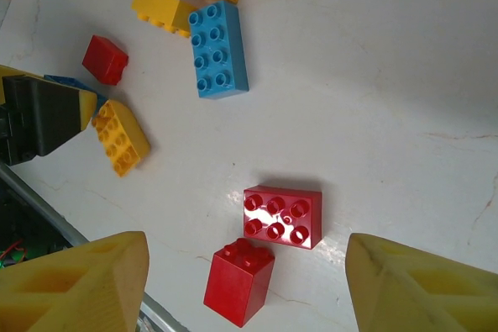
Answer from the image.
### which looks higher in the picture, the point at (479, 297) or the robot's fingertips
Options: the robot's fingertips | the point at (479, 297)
the robot's fingertips

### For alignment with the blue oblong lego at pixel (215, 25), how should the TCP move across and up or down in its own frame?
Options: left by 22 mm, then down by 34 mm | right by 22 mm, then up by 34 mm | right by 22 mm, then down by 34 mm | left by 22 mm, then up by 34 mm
left by 22 mm, then up by 34 mm

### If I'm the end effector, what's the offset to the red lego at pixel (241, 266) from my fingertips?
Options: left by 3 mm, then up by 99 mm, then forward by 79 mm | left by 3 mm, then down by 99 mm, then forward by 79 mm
left by 3 mm, then down by 99 mm, then forward by 79 mm

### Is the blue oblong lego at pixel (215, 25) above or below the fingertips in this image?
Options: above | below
above

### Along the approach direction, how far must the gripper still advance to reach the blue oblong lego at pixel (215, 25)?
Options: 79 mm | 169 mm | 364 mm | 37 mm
169 mm

